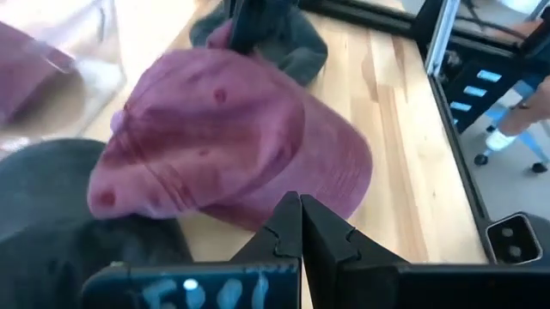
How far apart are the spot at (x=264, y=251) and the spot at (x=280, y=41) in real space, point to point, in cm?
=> 41.9
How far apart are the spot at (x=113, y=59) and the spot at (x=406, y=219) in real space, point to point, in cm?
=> 40.9
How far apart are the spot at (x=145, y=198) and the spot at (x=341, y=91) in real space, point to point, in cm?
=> 32.4
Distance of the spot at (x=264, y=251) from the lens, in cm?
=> 6.3
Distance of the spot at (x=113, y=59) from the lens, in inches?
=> 14.2
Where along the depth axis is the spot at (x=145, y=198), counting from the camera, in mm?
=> 179
